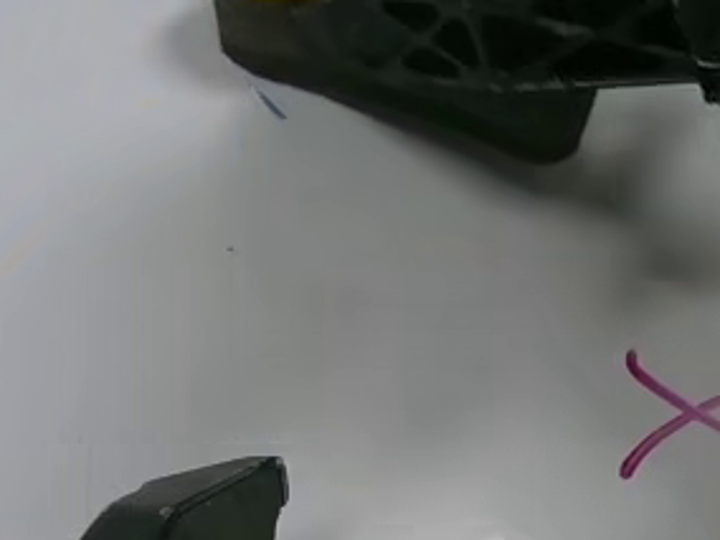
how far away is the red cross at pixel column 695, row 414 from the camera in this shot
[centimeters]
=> 15 cm
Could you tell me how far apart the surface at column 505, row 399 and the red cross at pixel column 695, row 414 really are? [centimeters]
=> 3 cm
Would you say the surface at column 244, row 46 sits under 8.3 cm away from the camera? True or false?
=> false
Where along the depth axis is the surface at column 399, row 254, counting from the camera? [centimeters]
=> 16 cm
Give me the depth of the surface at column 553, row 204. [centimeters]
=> 18 cm
